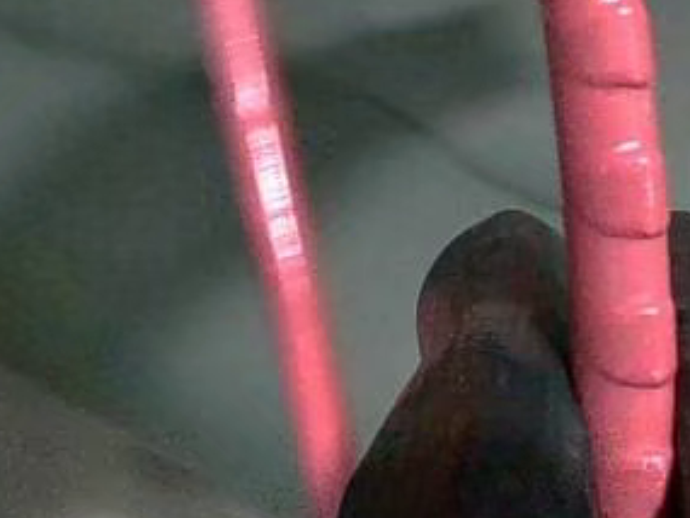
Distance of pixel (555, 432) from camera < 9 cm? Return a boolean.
True

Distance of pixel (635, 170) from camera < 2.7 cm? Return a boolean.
False

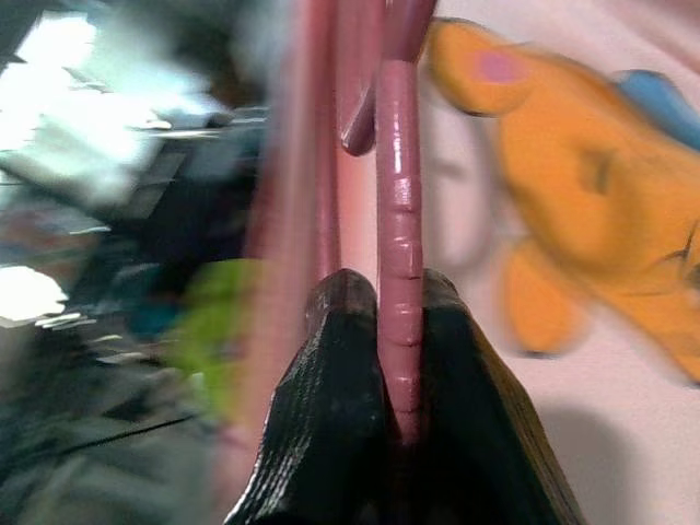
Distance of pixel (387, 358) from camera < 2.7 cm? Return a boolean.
False

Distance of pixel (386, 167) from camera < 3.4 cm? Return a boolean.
False

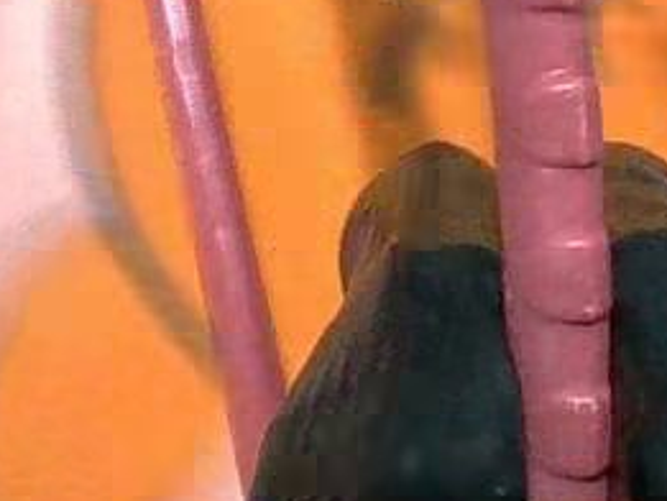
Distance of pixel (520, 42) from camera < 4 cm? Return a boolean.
False

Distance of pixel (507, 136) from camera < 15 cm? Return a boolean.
True

